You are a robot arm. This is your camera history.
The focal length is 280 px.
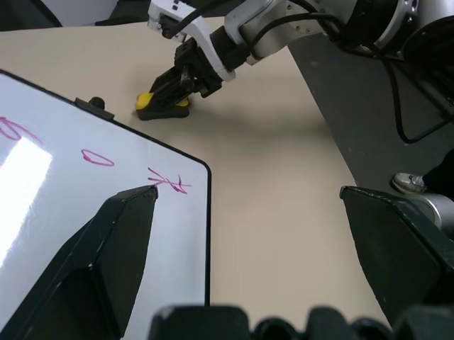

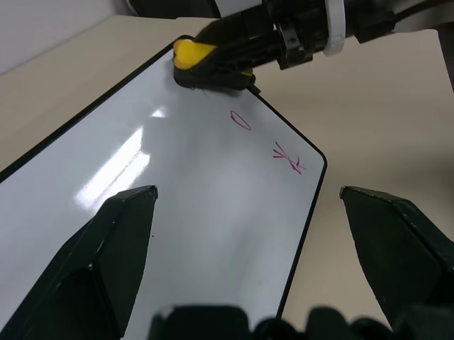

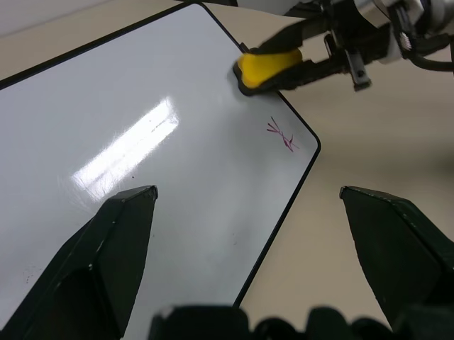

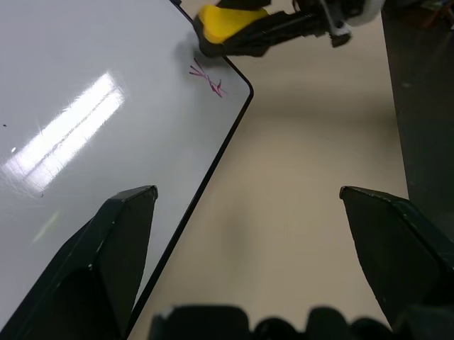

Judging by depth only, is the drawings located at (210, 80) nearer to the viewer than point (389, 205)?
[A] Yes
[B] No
[B] No
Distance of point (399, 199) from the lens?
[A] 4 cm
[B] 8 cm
[B] 8 cm
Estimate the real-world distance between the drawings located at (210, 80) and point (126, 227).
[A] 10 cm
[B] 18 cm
[B] 18 cm
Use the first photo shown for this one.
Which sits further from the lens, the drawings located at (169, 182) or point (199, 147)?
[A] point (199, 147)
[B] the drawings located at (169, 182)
[A] point (199, 147)
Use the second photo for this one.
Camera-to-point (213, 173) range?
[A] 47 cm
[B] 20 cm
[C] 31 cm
[B] 20 cm
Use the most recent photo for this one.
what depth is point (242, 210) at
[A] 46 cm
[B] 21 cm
[B] 21 cm
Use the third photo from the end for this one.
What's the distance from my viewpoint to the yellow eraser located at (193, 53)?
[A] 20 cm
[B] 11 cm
[A] 20 cm
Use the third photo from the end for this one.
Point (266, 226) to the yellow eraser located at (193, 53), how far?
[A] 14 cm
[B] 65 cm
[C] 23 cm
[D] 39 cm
[A] 14 cm
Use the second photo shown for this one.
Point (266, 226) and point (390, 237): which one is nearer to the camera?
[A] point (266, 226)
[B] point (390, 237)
[B] point (390, 237)
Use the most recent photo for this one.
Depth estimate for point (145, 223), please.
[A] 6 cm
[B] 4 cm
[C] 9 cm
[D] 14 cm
[C] 9 cm
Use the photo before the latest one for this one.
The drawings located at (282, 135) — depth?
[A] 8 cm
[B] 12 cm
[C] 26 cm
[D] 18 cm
[C] 26 cm
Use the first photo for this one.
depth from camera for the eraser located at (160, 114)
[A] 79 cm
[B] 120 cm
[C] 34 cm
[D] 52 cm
[C] 34 cm
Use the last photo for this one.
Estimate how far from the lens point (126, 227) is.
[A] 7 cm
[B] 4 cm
[A] 7 cm
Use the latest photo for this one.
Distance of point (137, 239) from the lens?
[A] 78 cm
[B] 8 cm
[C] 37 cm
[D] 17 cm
[B] 8 cm
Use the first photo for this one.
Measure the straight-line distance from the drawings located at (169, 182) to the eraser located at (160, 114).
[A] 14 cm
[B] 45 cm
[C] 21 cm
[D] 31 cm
[A] 14 cm
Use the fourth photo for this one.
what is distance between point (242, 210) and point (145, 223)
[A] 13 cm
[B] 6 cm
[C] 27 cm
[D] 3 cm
[A] 13 cm
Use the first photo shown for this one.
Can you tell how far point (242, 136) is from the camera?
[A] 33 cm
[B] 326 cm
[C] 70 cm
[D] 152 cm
[A] 33 cm
